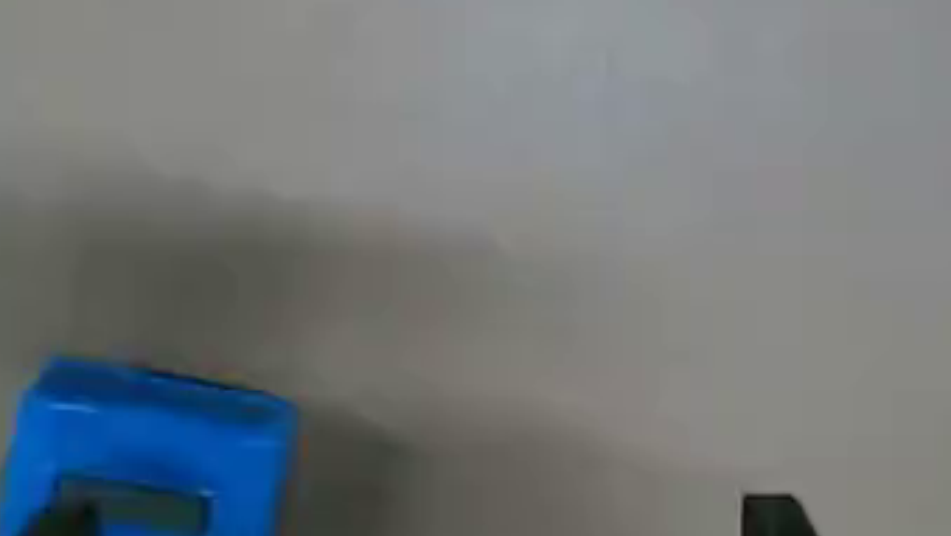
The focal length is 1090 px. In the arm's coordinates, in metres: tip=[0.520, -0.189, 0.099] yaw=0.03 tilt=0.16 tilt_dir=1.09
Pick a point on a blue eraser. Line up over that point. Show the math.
Blue eraser: at (180, 458)
Where the gripper would land: (424, 376)
Error right in the image ≈ -0.048 m
Error up in the image ≈ -0.009 m
Image right, in the arm's axes = (cos(yaw), sin(yaw)) = (cos(0.03), sin(0.03)) = (1.000, 0.030)
Image up, in the arm's axes = (-sin(yaw), cos(yaw)) = (-0.030, 1.000)
Move = error right × image right + error up × image up = -0.048 × (1.000, 0.030) + (-0.009) × (-0.030, 1.000) = (-0.048, -0.010) m
Goal = tip + move = (0.520, -0.189) + (-0.048, -0.010) = (0.472, -0.199) m
Length of the move = √((-0.048)² + (-0.010)²) = 0.049 m
Lined up already (within 0.02 m)? 0.049 ≥ 0.02, so no
